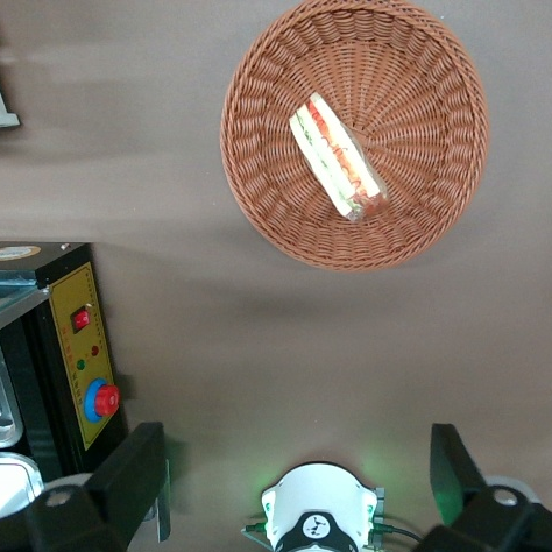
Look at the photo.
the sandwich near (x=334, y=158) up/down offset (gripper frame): 130mm up
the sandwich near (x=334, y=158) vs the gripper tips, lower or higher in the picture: higher
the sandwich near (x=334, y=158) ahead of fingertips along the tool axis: 325mm
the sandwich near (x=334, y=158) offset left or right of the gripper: 14mm right
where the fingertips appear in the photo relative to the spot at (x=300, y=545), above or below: above
